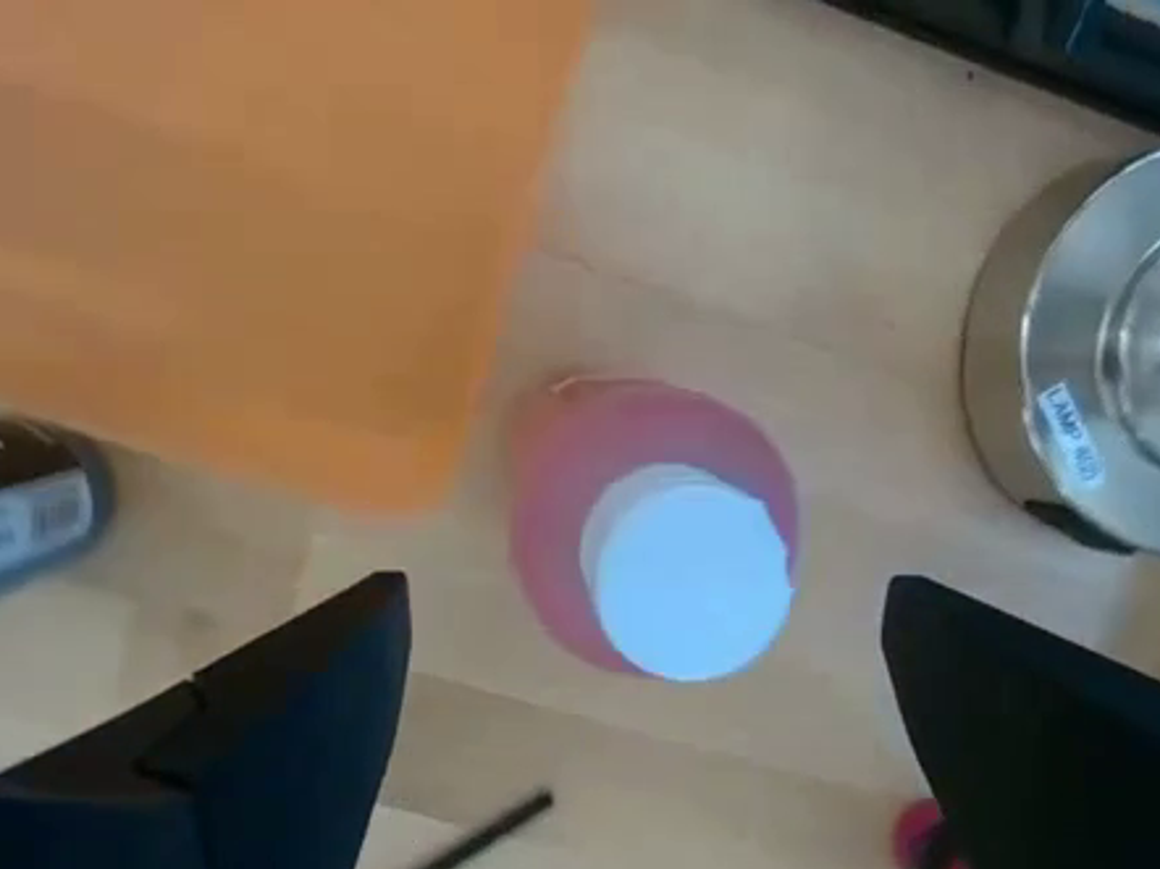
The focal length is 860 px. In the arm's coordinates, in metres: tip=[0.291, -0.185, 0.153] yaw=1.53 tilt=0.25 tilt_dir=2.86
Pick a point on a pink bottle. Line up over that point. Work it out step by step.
Pink bottle: at (652, 513)
Spot straight below the gripper: (651, 601)
Gap right in the picture ≈ 0.000 m
Gap up in the picture ≈ 0.012 m
Picture right, in the arm's axes = (cos(yaw), sin(yaw)) = (cos(1.53), sin(1.53)) = (0.041, 0.999)
Picture up, in the arm's axes = (-sin(yaw), cos(yaw)) = (-0.999, 0.041)
Move = gap right × picture right + gap up × picture up = 0.000 × (0.041, 0.999) + 0.012 × (-0.999, 0.041) = (-0.012, 0.000) m
Target = tip + move = (0.291, -0.185) + (-0.012, 0.000) = (0.279, -0.185) m
Length of the move = √((-0.012)² + 0.000²) = 0.012 m
Lined up already (within 0.02 m)? 0.012 < 0.02, so yes
